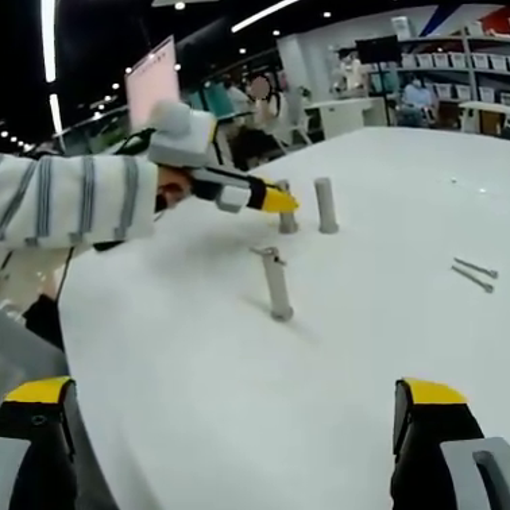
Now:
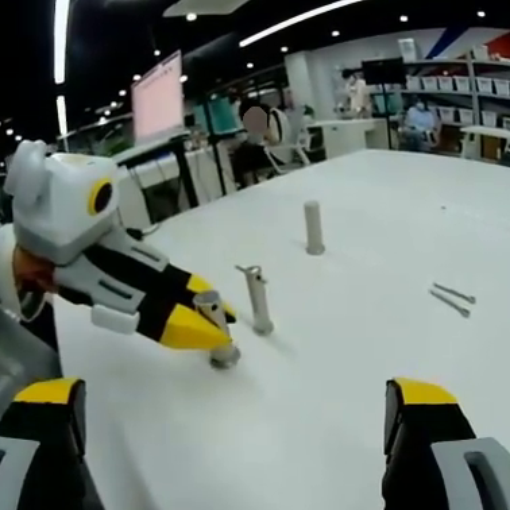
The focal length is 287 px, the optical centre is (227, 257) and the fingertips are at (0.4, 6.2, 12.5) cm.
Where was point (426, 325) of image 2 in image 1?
[450, 302]
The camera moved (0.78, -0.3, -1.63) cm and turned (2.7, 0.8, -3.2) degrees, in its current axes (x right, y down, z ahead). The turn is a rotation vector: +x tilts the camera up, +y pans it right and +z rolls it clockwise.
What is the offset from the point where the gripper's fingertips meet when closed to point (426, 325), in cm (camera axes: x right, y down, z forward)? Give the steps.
Match in image 1: (450, 302)
Lens distortion: too large to triangulate
Depth by eye: about 20.0 cm
Right of the camera: about 17.3 cm
Down from the camera: about 5.9 cm
From the fingertips = (right, down, depth) - fingertips = (17.3, 5.9, 20.0) - (0.4, 6.2, 12.5) = (16.9, -0.3, 7.5) cm
Between the fingers? no
